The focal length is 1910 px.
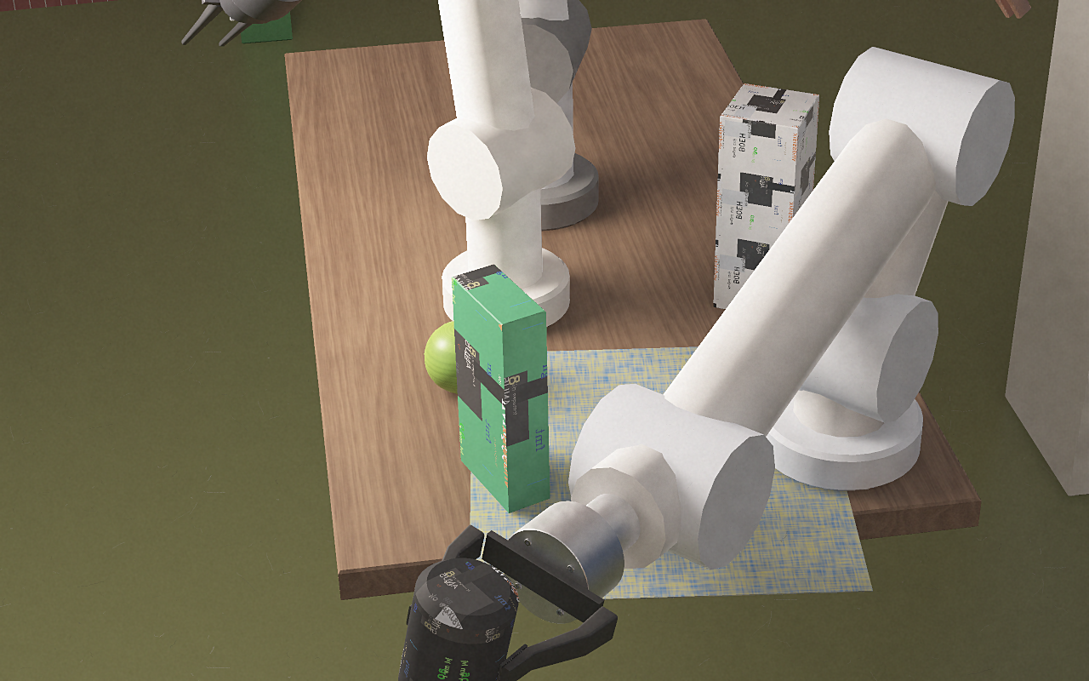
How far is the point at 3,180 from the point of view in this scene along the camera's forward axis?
3.787 m

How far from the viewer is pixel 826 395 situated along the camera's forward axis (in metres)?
1.480

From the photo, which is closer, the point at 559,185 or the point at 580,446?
the point at 580,446

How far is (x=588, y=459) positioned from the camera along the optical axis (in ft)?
4.333

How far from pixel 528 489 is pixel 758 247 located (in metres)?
0.345

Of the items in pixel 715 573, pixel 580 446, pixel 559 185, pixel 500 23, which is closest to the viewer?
pixel 580 446

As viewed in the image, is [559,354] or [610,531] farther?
[559,354]

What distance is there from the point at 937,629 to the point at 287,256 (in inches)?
57.18

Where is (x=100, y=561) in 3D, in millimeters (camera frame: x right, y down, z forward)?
(-646, 322, 2787)

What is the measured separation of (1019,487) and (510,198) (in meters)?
1.511

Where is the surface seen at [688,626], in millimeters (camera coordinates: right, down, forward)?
(199, 395, 2646)

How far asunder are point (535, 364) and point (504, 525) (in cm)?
13.6

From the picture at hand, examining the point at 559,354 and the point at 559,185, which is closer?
the point at 559,354

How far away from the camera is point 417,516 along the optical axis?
1.486 metres

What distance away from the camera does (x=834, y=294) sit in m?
1.379

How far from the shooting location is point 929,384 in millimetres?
3129

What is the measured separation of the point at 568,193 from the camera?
6.057ft

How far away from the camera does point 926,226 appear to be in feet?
4.793

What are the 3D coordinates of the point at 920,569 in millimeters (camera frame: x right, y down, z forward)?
(538, 328, 2737)

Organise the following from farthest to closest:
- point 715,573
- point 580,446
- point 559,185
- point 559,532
point 559,185 > point 715,573 > point 580,446 > point 559,532

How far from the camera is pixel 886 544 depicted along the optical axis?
9.142ft

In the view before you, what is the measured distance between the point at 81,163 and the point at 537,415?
259.8 centimetres

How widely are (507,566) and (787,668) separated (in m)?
1.411
